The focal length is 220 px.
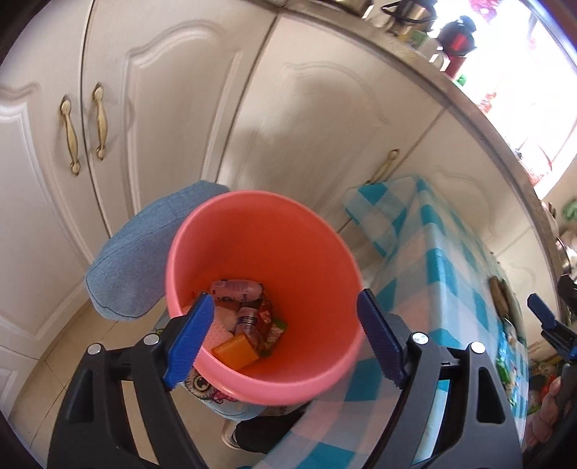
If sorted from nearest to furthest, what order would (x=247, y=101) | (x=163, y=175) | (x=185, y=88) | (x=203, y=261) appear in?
(x=203, y=261)
(x=185, y=88)
(x=163, y=175)
(x=247, y=101)

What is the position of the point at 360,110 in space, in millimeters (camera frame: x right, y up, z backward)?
(161, 270, -400)

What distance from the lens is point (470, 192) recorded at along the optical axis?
37.4 cm

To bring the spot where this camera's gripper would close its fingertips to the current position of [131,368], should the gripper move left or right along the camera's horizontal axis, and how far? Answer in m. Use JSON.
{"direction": "left", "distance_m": 0.052}

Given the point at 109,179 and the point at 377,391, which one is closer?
the point at 377,391

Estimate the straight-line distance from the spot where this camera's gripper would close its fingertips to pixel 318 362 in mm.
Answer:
134

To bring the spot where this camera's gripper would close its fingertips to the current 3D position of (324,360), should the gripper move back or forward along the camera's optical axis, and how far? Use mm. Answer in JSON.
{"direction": "forward", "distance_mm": 75}

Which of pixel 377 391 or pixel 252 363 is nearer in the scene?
pixel 377 391

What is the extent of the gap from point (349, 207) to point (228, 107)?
0.401 metres

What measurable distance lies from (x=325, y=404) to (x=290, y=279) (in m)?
0.195

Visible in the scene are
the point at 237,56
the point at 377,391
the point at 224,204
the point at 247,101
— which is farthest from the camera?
the point at 247,101

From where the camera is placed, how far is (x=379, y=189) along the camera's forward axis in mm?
465

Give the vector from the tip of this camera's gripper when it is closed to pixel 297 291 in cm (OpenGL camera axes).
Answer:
(2.0, -5.2, -20.8)

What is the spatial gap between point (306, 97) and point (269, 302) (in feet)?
1.461

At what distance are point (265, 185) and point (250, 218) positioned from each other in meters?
0.386

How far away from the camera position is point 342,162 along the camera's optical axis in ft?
1.628

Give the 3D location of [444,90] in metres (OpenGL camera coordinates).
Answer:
(0.306, 0.280, -0.270)

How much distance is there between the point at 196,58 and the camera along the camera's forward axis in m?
0.280

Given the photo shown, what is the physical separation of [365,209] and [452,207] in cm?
21.4

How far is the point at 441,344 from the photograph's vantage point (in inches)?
5.14

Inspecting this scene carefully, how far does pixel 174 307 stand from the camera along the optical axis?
5.59 inches

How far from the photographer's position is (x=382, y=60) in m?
0.308

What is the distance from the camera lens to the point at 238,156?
2.030 ft

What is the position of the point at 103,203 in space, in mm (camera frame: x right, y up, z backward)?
(-347, 62, -315)

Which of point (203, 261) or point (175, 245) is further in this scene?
point (203, 261)

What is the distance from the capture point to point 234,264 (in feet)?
1.147

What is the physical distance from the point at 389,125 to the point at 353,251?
14.64 inches
